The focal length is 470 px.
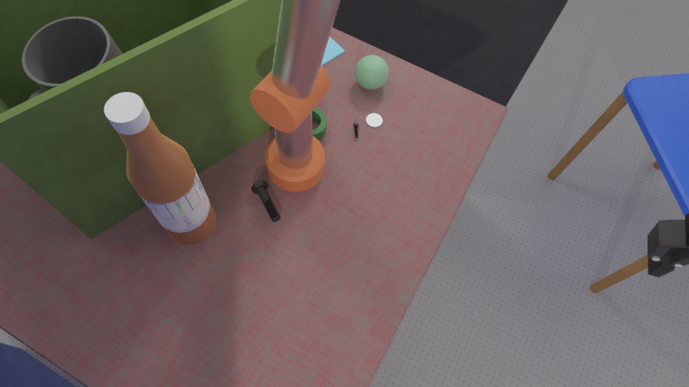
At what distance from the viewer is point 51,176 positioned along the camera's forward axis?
1.483 ft

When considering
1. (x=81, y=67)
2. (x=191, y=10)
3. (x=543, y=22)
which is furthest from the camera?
(x=543, y=22)

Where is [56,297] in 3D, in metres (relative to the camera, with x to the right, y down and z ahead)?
(-0.324, 0.117, 0.533)

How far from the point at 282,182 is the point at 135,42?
28.3cm

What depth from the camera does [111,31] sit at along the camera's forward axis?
0.602 m

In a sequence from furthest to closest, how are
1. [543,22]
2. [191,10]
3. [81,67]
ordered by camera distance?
1. [543,22]
2. [191,10]
3. [81,67]

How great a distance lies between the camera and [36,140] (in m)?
0.411

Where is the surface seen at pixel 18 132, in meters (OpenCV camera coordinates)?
(-0.271, -0.051, 0.394)

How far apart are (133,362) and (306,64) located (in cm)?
36.4

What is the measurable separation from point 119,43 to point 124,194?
21.7 centimetres

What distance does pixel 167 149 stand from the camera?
43.0cm

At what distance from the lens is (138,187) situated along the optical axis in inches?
17.52

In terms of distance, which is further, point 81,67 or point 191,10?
point 191,10

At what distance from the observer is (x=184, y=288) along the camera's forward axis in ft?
1.790

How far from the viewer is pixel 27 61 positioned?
478 millimetres

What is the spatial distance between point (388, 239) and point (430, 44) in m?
0.658

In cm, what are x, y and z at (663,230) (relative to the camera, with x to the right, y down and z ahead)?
(21.1, 2.5, 31.4)

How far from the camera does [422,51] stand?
111.6cm

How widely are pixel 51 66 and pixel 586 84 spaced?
1756 millimetres

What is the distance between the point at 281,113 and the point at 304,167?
13.1 centimetres

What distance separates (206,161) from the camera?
1.986 ft

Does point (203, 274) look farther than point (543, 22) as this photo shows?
No
